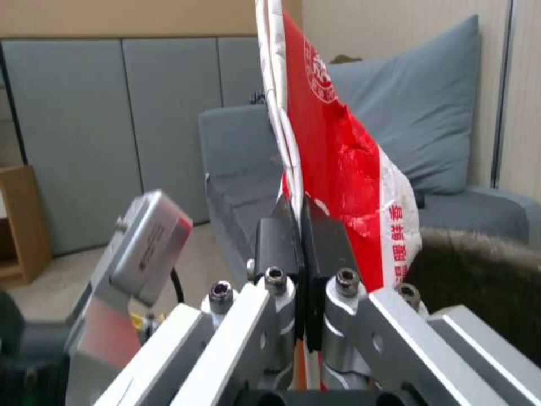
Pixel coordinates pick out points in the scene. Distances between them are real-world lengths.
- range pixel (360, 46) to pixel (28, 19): 5 feet
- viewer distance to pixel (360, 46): 4 feet
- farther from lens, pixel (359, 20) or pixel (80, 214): pixel (80, 214)
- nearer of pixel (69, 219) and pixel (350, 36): pixel (350, 36)
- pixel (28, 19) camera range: 5 feet
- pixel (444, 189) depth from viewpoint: 3 feet
